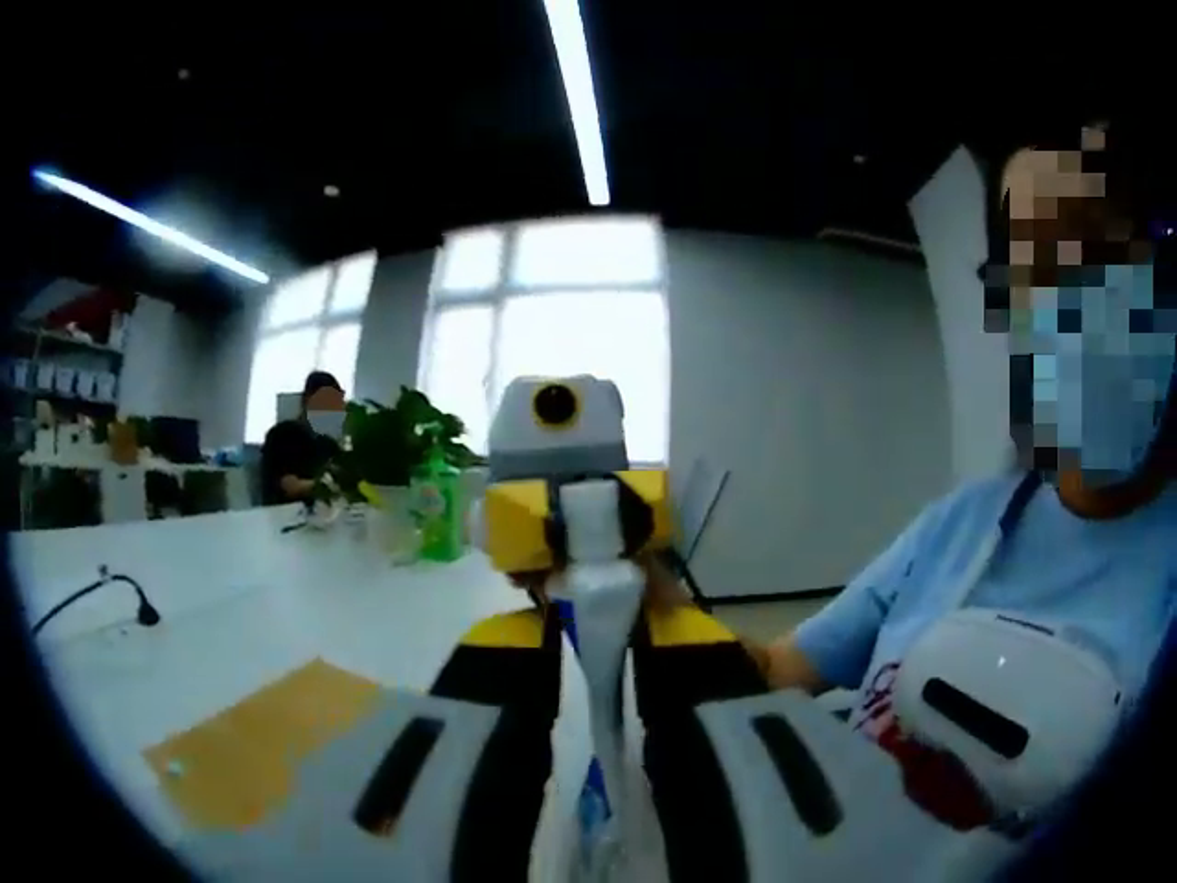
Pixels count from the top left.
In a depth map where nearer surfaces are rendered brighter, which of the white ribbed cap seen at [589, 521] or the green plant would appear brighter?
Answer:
The white ribbed cap.
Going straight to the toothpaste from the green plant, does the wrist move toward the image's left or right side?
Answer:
Right.
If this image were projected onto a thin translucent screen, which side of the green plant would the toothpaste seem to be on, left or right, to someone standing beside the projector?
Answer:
Right.
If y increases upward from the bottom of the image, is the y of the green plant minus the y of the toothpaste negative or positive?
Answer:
Positive.
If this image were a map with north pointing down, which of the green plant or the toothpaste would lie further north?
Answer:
The toothpaste.
